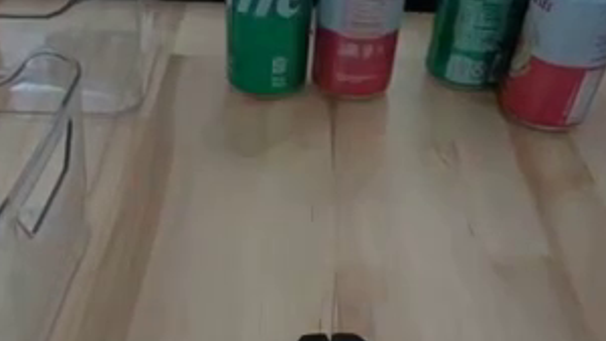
Question: What distance separates the spot at <457, 293> from the camera (mm)?
Answer: 378

Question: What distance separates the spot at <116, 243> from the camera (mm)?
Answer: 392

Question: What distance separates the spot at <390, 21> from the camera (mm)?
Answer: 511

Question: What distance separates the spot at <334, 273> from the camera (mm)?
Answer: 384

Question: What distance separates the spot at <483, 45> from the camera (mm)?
Answer: 538

